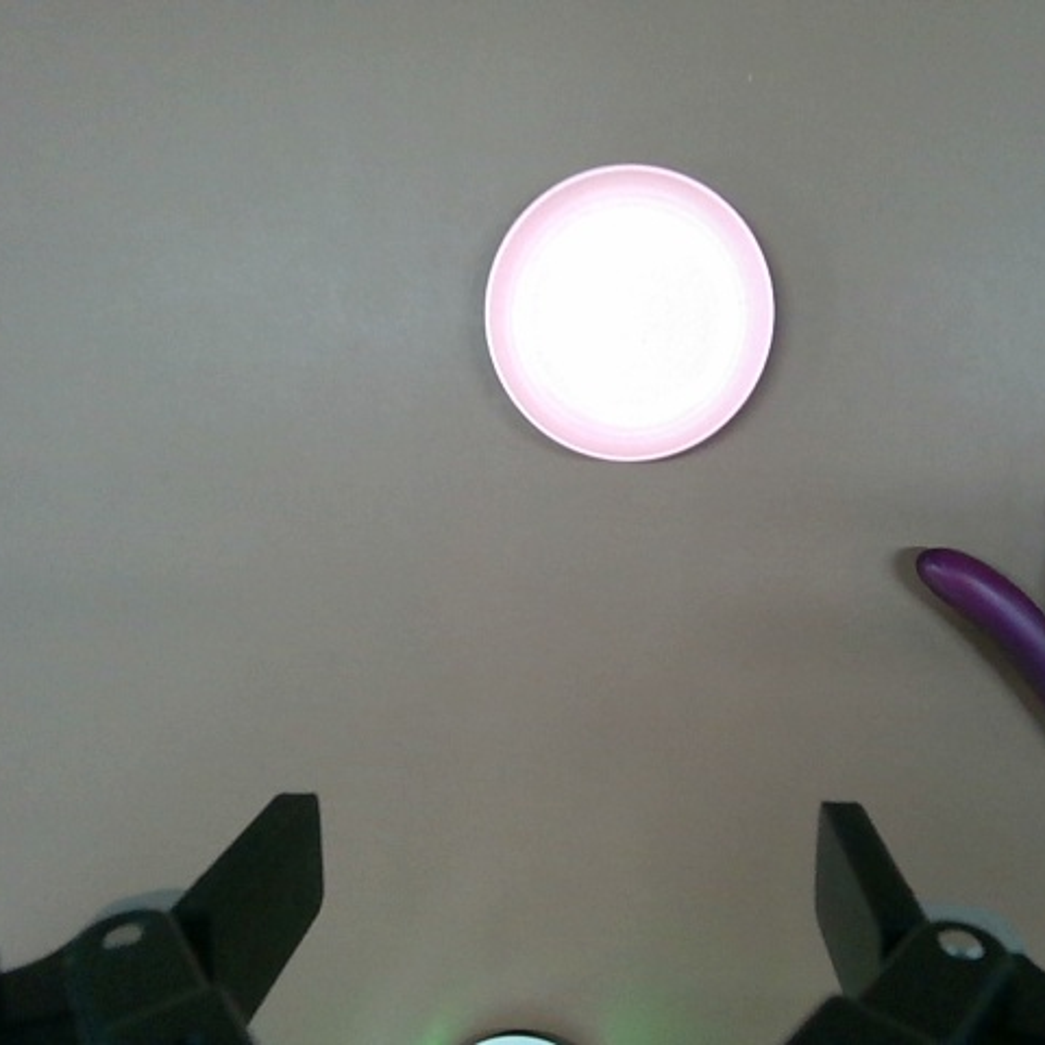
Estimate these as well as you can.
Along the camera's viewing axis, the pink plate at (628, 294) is 0.594 m out.
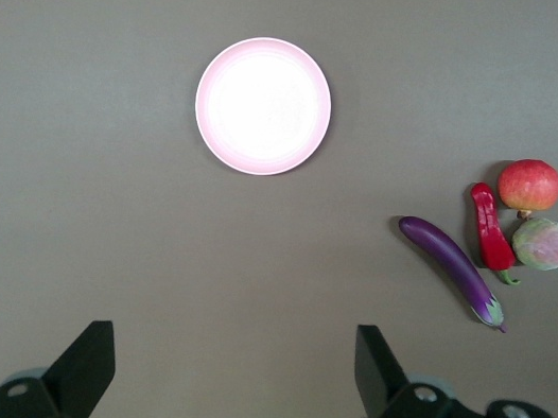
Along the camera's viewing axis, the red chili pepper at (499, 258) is 0.609 m out.
